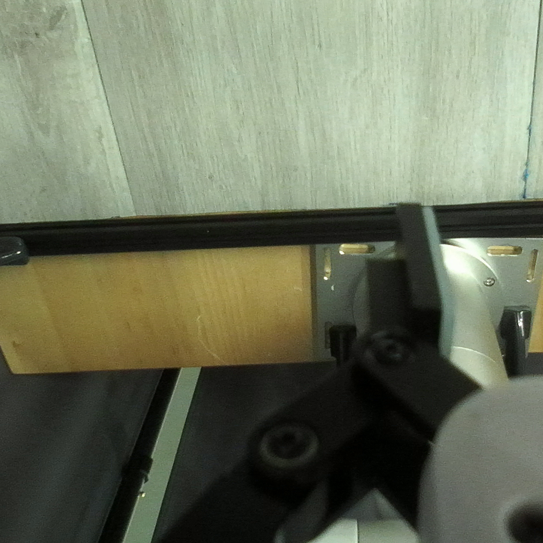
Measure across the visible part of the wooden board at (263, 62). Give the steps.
Real size ≈ 30.4 cm
Edges: (99, 62), (533, 62)
Size in pixels = 533 − 99 = 434 px
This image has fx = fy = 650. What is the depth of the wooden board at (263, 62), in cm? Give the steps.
Depth = focal length × real size / size in pixels = 650 × 30.4 / 434 = 45.5 cm
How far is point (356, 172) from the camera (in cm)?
49.6
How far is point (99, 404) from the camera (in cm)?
71.9
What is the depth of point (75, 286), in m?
0.555
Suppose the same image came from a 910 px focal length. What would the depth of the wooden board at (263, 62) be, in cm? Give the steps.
Depth = focal length × real size / size in pixels = 910 × 30.4 / 434 = 63.7 cm
